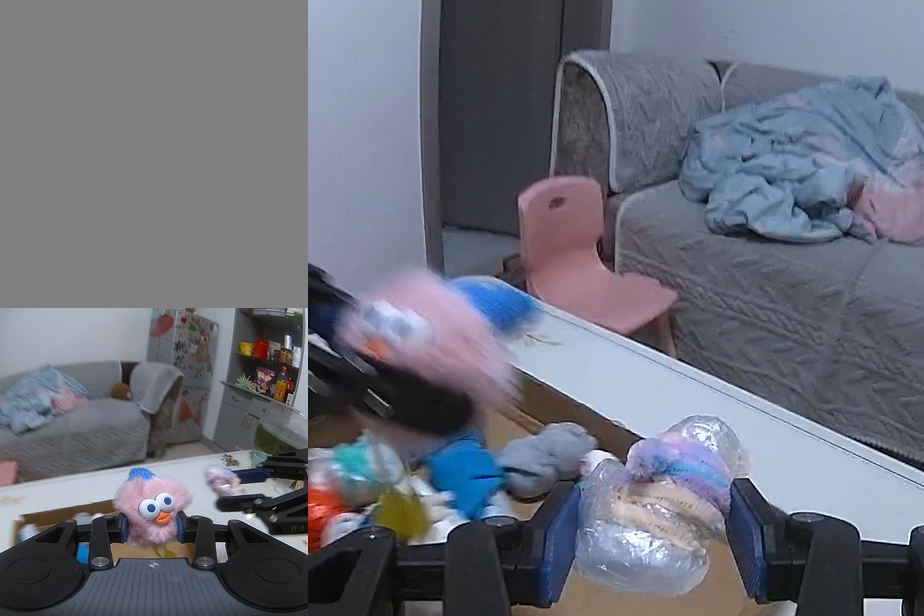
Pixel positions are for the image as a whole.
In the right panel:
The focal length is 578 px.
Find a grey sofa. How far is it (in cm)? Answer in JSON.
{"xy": [888, 312], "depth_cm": 105.5}
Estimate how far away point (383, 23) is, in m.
1.17
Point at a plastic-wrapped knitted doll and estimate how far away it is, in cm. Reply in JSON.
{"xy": [656, 516], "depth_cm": 12.9}
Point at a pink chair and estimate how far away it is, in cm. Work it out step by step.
Location: (578, 252)
Edge pixels: (527, 188), (631, 332)
Size in pixels = √((631 − 527)² + (332 − 188)²) = 178 px
Actual size ≈ 37.7 cm
Distance = focal length × actual size ÷ size in pixels = 578 × 37.7 ÷ 178 = 122.4 cm
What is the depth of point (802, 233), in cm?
118.5
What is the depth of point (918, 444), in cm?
110.4
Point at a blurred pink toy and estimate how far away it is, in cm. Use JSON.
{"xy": [437, 337], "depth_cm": 17.6}
